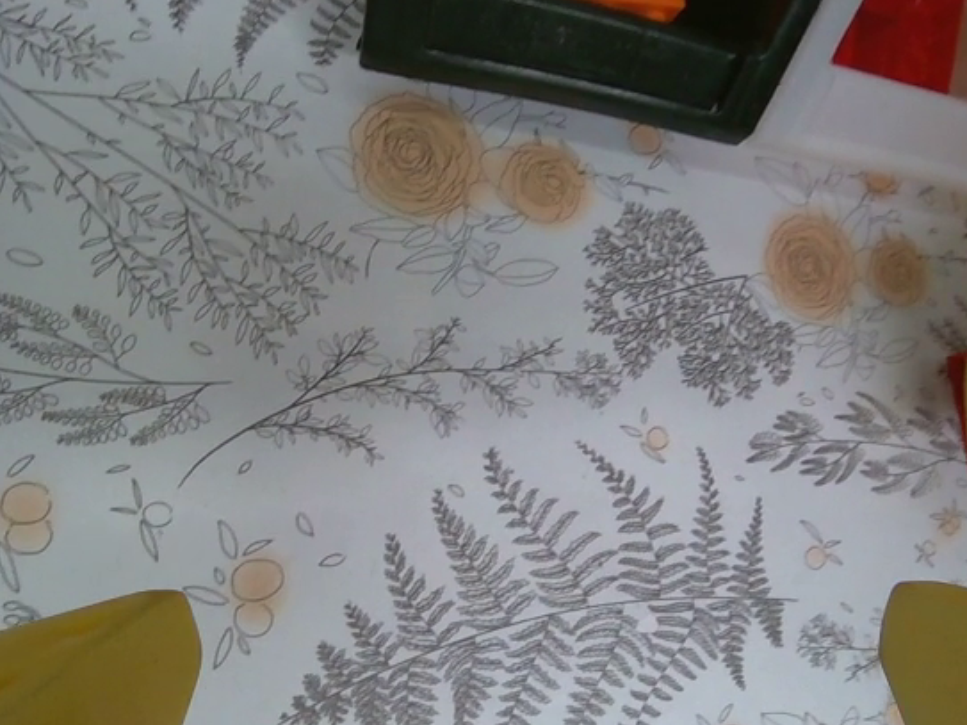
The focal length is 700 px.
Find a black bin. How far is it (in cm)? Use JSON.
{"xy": [556, 61], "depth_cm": 19.2}
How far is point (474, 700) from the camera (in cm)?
19.6
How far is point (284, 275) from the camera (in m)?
0.19
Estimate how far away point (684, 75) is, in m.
0.20
